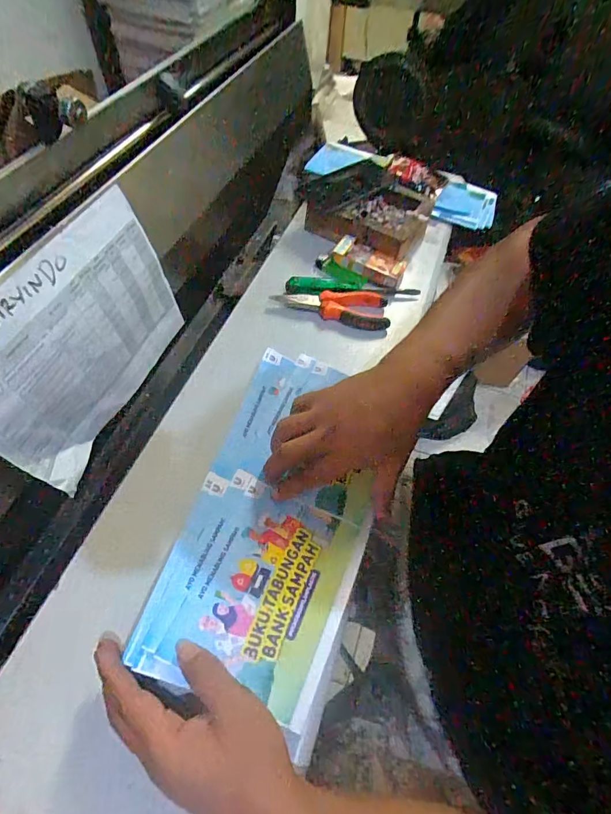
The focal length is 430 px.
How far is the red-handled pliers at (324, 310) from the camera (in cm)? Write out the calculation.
Edge pixels: (271, 297), (376, 306)
True size across the line of sight ≈ 13.9 cm
Size in the image = √((376 − 271)² + (306 − 297)²) = 105 px
Distance = focal length × true size / size in the image = 430 × 13.9 / 105 = 56.9 cm
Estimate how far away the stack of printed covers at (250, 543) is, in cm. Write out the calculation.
Edge pixels: (340, 372), (184, 710)
True size across the line of sight ≈ 33.5 cm
Size in the image = √((340 − 184)² + (710 − 372)²) = 372 px
Distance = focal length × true size / size in the image = 430 × 33.5 / 372 = 38.7 cm
